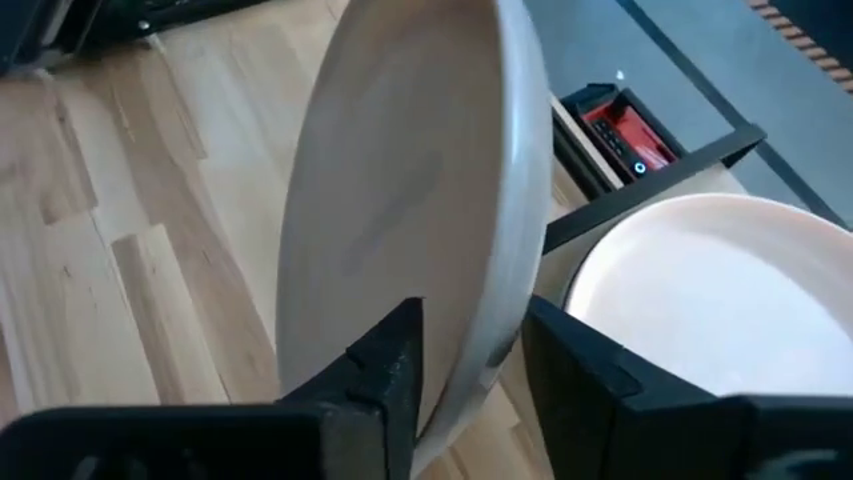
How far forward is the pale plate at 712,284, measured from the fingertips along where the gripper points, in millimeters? Still 105 mm.
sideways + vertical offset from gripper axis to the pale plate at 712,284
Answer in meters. It's 0.133 m to the right and 0.043 m down.
